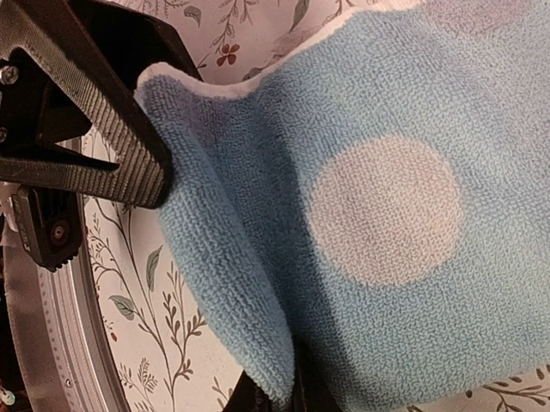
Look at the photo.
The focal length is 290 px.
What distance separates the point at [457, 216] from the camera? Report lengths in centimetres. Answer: About 7.8 centimetres.
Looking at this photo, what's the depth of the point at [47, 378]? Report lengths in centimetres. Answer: About 24.6 centimetres.
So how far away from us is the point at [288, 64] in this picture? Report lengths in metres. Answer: About 0.107 metres.
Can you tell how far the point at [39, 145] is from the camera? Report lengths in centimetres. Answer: About 7.6 centimetres.
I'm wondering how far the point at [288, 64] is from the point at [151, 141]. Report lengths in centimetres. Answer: About 6.6 centimetres.
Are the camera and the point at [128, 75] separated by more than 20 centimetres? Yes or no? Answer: No.
